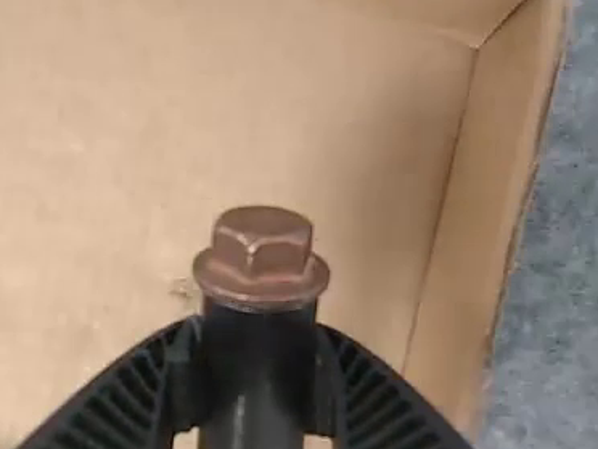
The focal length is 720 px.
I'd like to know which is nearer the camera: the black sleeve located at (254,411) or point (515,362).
black sleeve located at (254,411)

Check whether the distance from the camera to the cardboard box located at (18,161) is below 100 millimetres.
no

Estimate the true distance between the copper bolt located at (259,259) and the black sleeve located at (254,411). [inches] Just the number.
1.0

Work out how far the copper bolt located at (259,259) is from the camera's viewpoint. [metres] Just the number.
0.106

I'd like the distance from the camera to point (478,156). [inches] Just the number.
6.7

